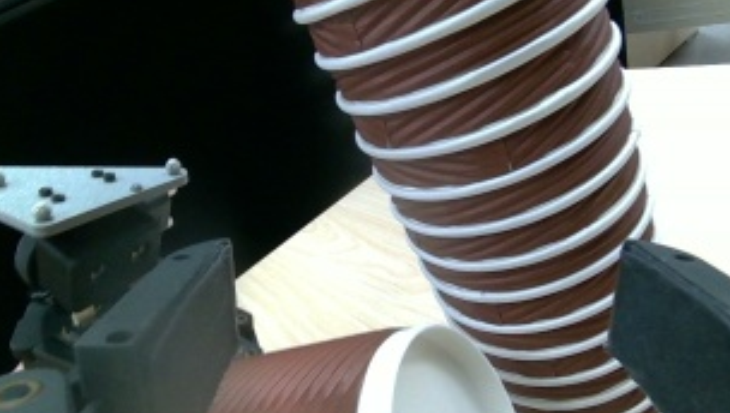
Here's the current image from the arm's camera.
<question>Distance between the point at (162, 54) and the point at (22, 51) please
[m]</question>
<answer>0.262 m</answer>
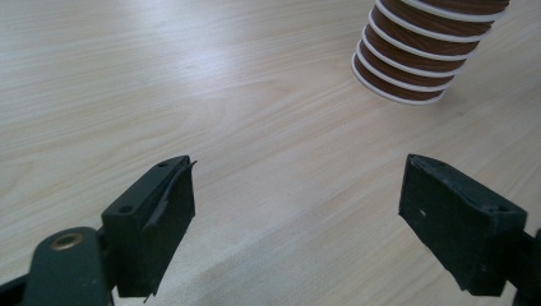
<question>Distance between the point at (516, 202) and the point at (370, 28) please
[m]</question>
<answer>0.161 m</answer>
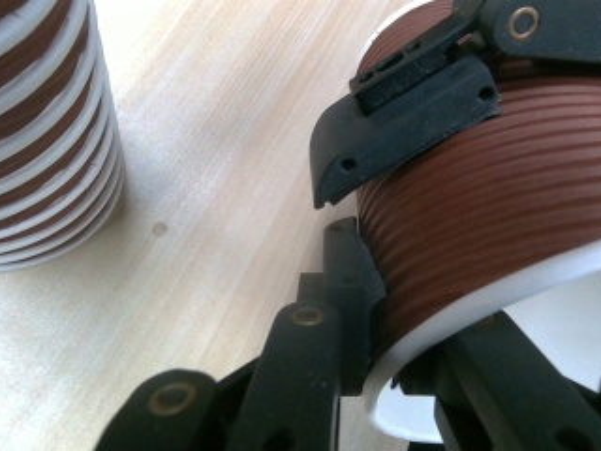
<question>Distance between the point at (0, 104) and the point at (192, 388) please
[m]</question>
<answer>0.064 m</answer>
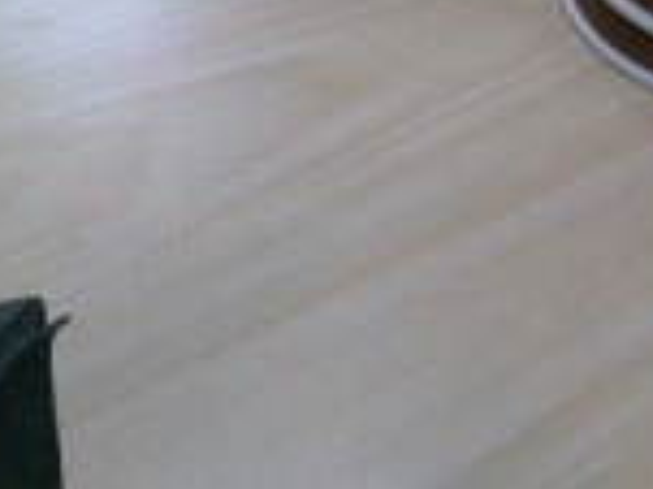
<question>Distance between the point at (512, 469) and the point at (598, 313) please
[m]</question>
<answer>0.043 m</answer>
